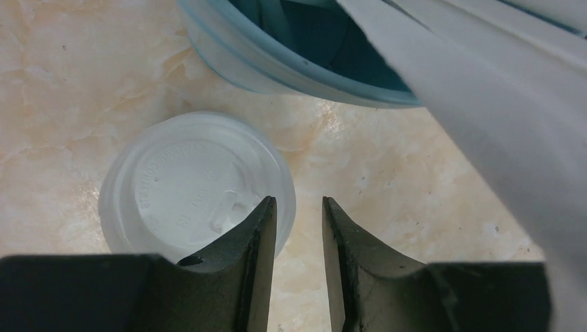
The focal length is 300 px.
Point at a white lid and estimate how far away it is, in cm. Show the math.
Location: (194, 174)
Edges: (100, 193), (291, 180)
Apparent size = √((291 − 100)² + (193 − 180)²) = 191 px
Physical size ≈ 9.4 cm
Distance = focal length × physical size ÷ apparent size = 300 × 9.4 ÷ 191 = 14.8 cm
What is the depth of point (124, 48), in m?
0.171
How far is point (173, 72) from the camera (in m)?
0.181
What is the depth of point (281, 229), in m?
0.166
